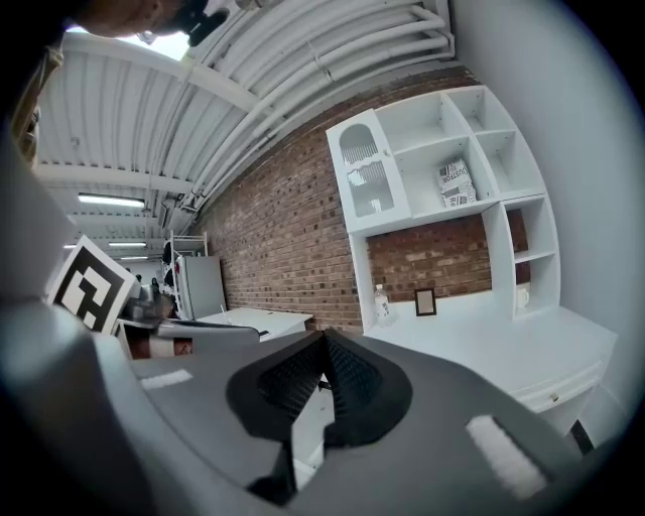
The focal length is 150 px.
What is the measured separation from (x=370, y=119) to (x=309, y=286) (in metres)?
1.20

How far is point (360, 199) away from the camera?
0.68 m

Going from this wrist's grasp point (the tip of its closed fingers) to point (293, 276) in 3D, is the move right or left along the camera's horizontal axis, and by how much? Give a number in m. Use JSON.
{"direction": "left", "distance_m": 0.253}

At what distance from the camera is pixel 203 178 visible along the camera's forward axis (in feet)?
5.14

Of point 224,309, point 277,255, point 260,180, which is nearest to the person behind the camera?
point 277,255

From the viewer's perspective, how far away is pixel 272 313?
1.35 m

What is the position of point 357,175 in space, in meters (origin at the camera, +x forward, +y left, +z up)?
(0.678, -0.164, 0.376)

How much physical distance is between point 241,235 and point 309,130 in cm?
139.2

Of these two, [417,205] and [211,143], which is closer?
[417,205]

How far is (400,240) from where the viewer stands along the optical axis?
2.826 feet

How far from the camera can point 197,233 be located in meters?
2.75

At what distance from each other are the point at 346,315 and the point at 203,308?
183.5 centimetres

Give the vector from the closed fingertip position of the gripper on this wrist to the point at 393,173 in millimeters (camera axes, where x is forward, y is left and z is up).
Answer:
(481, -316, 404)

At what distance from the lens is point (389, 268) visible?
900mm

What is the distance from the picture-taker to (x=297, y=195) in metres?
1.26

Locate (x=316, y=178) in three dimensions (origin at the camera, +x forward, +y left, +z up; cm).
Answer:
(116.2, 5.3, 61.0)

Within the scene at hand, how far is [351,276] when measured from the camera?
1042 mm

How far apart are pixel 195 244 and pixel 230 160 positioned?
1723 mm

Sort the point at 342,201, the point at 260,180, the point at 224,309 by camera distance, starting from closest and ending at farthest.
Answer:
the point at 342,201, the point at 260,180, the point at 224,309

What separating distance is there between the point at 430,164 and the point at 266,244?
4.855 ft

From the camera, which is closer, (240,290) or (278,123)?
(278,123)

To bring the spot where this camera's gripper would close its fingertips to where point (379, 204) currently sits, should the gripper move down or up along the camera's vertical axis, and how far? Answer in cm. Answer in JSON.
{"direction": "up", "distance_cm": 27.2}

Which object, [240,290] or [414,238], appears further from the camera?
[240,290]

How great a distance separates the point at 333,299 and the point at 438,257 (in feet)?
2.53

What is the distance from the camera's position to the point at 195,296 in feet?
5.10

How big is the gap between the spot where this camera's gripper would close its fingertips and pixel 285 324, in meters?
1.08

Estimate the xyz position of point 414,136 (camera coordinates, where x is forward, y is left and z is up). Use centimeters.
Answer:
(71.0, -56.3, 72.1)
